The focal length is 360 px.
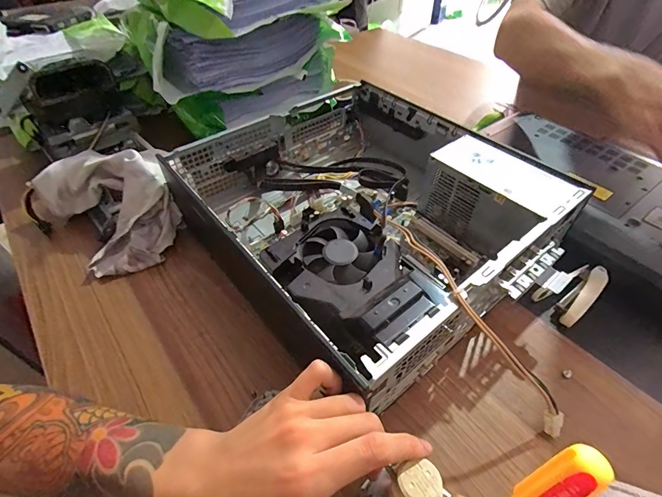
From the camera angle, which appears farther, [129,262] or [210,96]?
[210,96]

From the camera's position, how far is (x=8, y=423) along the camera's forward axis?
27.5 centimetres

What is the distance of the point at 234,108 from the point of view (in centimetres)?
59.8

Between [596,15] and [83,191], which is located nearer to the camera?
[83,191]

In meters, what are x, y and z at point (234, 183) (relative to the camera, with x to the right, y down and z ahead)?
(-0.143, -0.097, 0.530)

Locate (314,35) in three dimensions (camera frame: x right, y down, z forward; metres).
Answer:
(-0.026, -0.337, 0.567)

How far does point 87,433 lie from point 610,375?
1.504 ft

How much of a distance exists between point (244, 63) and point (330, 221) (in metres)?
0.331

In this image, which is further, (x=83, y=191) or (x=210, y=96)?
(x=210, y=96)

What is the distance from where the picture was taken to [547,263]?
1.113 feet

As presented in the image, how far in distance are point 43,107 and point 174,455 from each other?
66.9 cm

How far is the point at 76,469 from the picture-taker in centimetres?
24.9

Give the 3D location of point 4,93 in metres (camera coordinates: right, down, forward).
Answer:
(-0.556, -0.264, 0.609)

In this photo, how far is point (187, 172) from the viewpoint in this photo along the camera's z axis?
18.77 inches

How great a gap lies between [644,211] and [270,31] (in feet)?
1.858

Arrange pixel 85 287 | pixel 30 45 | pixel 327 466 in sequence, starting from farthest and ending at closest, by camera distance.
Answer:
pixel 30 45, pixel 85 287, pixel 327 466

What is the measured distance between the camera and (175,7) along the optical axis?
1.522 feet

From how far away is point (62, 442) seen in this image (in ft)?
0.855

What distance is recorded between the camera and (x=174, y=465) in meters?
0.236

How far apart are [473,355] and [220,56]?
0.526 metres

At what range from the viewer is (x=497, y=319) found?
379 millimetres

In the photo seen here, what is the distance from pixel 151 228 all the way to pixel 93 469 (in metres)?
0.296

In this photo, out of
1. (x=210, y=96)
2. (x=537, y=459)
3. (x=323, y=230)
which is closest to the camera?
(x=537, y=459)
